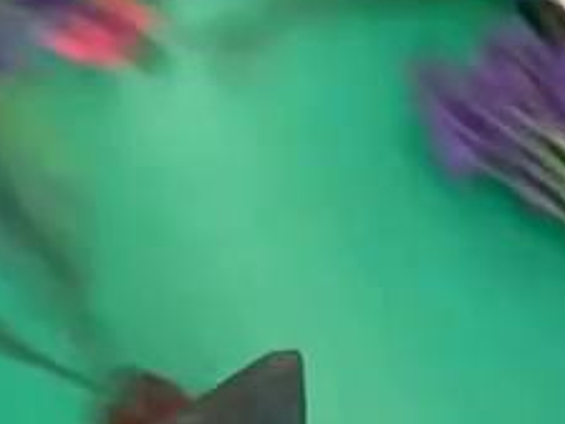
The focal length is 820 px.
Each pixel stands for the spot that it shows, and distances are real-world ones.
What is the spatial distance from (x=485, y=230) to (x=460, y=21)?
17.7cm

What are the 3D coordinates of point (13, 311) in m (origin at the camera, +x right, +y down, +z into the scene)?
(-0.153, 0.059, 0.505)

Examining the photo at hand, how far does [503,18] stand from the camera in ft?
1.954

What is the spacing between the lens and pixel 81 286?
510 mm

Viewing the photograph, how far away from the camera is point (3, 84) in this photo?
0.597 metres

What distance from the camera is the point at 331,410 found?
1.499 feet

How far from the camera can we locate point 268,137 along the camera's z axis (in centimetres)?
55.7

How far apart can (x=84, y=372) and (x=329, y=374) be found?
0.138 metres

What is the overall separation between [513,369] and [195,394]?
18.2 cm

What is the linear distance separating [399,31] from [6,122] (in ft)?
0.904

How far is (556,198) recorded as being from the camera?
50.5cm

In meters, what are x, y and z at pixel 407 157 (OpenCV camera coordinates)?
(0.084, -0.036, 0.540)

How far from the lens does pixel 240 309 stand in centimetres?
49.3

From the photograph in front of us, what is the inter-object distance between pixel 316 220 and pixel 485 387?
0.488 feet

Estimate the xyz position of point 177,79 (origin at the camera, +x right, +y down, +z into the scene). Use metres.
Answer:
(-0.068, -0.090, 0.587)

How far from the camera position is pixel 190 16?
0.617 metres

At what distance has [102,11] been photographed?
2.011ft

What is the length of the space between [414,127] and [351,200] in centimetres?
7.2
